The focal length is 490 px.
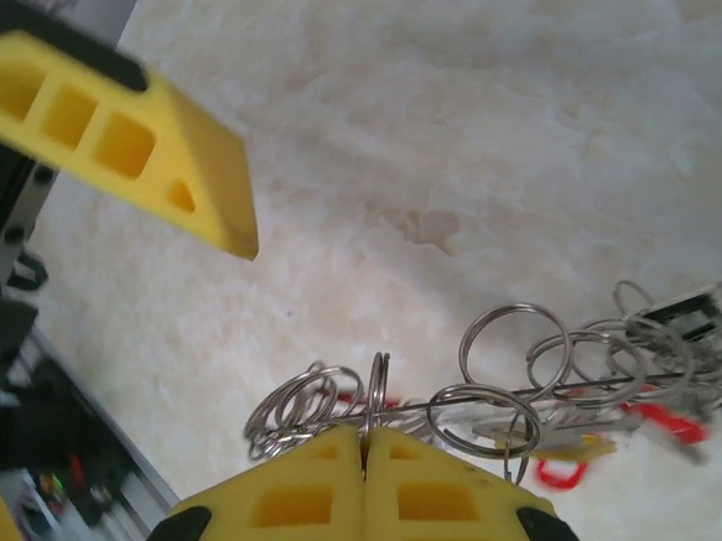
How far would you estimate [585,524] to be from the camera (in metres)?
0.24

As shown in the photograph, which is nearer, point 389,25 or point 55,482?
point 389,25

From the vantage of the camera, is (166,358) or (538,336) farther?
(166,358)

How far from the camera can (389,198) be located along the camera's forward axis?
1.135ft

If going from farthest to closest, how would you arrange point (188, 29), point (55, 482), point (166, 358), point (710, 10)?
point (188, 29)
point (55, 482)
point (166, 358)
point (710, 10)

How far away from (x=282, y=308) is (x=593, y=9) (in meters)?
0.29

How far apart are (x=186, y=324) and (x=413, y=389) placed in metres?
0.22

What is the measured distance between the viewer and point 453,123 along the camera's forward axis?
33.2 centimetres

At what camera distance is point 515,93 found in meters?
0.31

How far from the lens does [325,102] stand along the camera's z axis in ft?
1.31

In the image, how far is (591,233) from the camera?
0.27 metres

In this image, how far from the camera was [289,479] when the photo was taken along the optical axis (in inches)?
2.79

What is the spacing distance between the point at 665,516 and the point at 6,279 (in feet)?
0.95

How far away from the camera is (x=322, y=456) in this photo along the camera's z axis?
0.08 m

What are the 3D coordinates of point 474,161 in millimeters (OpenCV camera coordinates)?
(75, -71, 318)

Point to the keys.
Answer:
(560, 440)

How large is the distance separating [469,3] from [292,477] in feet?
1.19

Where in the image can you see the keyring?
(549,394)

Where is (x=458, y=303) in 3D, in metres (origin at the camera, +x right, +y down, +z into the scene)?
(0.061, 0.021, 0.303)
